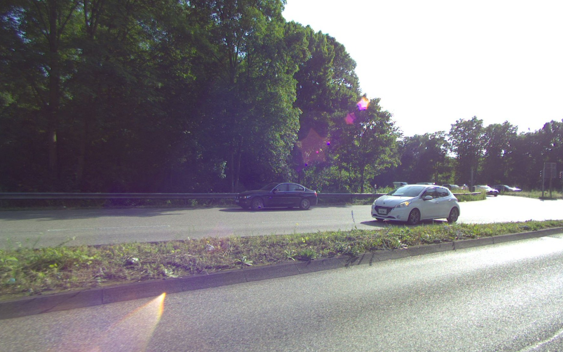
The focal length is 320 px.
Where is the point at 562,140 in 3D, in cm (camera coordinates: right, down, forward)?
(5540, -663, 6259)

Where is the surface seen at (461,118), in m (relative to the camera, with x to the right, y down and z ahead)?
(41.21, -12.57, 72.88)

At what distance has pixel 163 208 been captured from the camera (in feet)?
47.4

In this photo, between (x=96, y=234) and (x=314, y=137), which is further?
(x=314, y=137)

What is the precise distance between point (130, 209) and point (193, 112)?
7653 millimetres

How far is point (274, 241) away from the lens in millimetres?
6413

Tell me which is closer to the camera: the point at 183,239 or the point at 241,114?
the point at 183,239

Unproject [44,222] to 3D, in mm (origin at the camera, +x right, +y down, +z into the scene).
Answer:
(-6671, 1261, 8855)

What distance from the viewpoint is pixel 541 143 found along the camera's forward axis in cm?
6401

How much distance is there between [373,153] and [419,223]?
18143mm

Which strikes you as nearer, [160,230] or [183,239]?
[183,239]

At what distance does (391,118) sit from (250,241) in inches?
989

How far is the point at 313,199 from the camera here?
56.9 ft

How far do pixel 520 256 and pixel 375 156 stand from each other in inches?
804

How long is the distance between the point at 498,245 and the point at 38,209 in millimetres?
16612

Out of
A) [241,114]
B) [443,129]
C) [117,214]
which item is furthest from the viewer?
[443,129]

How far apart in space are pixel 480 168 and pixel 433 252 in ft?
245

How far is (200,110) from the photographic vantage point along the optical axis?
19.7m

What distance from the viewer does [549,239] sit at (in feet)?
29.8

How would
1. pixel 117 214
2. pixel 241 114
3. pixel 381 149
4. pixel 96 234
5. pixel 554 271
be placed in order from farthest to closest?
pixel 381 149, pixel 241 114, pixel 117 214, pixel 96 234, pixel 554 271

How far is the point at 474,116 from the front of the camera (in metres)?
69.7

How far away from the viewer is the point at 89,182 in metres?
18.3

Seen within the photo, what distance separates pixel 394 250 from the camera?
6.93m
